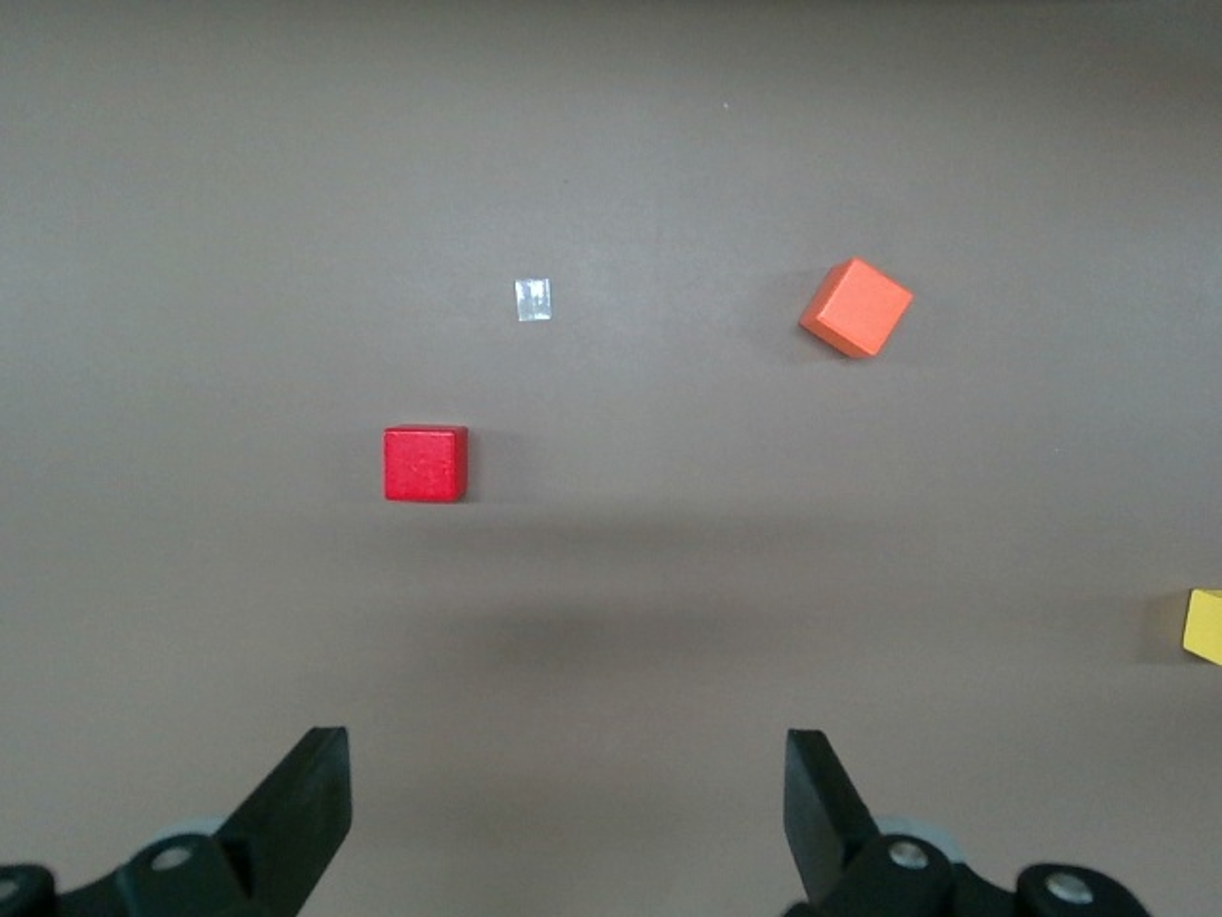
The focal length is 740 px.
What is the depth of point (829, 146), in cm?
53.2
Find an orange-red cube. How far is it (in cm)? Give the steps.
Location: (854, 310)
Edges: (832, 346), (879, 272)
Size in the image = sqrt((879 - 832)**2 + (346 - 272)**2) = 88 px
True size ~ 5.7 cm
Distance = focal length * true size / size in the image = 740 * 5.7 / 88 = 47.9 cm
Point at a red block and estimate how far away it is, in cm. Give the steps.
Location: (422, 457)
Edges: (425, 426), (425, 501)
Size in the image = 501 - 426 = 75 px
True size ~ 5.1 cm
Distance = focal length * true size / size in the image = 740 * 5.1 / 75 = 50.3 cm
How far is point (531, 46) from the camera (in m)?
0.520
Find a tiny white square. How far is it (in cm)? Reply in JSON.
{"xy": [537, 287], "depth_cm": 54.0}
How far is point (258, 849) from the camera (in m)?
0.114
